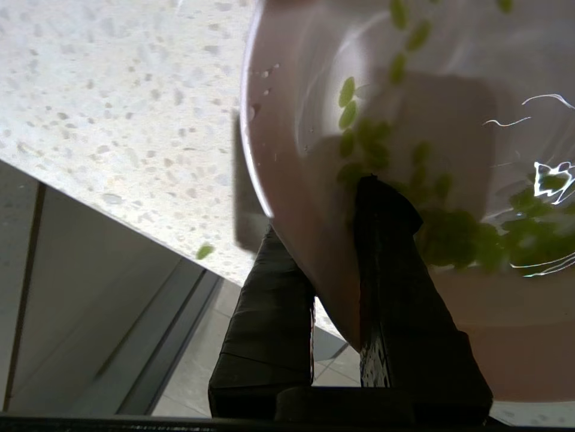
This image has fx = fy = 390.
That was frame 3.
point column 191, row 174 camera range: 14.5 cm.
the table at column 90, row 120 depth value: 13.9 cm.
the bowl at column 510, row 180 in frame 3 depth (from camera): 13.0 cm.
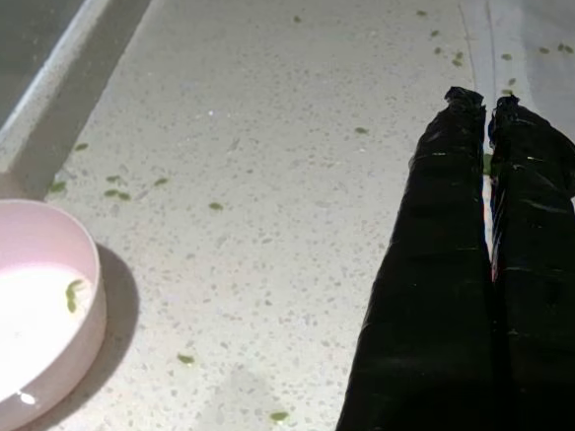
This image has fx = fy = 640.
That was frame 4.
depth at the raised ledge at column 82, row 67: 39.5 cm.
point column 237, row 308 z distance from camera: 32.3 cm.
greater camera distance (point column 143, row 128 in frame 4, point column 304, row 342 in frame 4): Point column 143, row 128 in frame 4.
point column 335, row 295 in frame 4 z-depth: 31.9 cm.
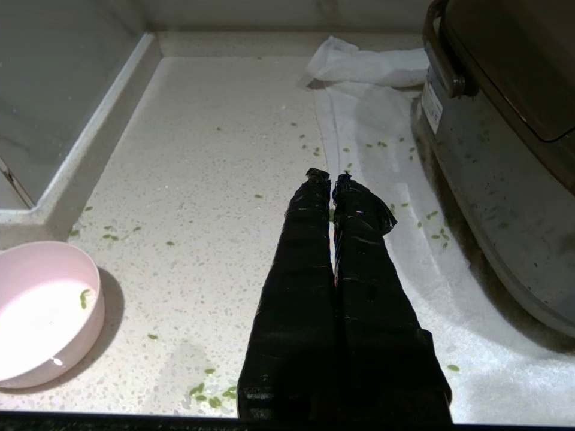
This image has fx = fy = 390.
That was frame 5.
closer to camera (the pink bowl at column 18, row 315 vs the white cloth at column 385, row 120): The pink bowl.
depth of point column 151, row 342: 29.1 cm.
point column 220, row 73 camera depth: 52.7 cm.
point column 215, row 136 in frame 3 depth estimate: 13.5 cm.
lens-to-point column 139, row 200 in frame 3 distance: 15.5 cm.
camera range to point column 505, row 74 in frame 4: 39.6 cm.
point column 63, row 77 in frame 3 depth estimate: 13.2 cm.
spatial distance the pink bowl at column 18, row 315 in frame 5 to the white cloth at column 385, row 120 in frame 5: 41.5 cm.
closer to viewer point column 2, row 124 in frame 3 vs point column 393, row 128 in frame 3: Point column 393, row 128 in frame 3.
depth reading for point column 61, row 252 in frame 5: 30.7 cm.
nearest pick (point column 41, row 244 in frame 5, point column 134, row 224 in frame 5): Point column 41, row 244 in frame 5.
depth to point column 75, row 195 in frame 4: 36.7 cm.
